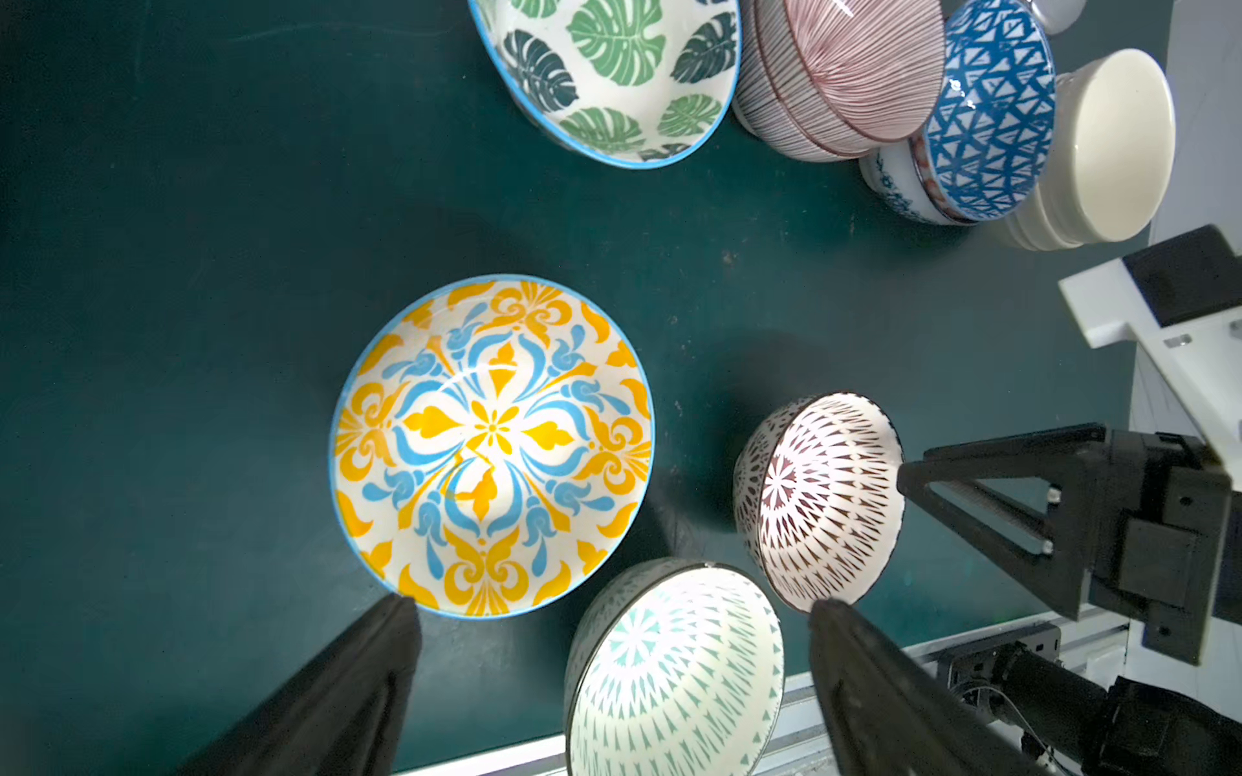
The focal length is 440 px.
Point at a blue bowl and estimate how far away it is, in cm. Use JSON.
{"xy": [990, 125], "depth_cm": 29.3}
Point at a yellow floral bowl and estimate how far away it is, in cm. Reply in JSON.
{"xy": [493, 445], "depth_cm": 20.0}
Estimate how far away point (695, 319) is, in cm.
25.7
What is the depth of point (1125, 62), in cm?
27.7
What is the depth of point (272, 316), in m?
0.174
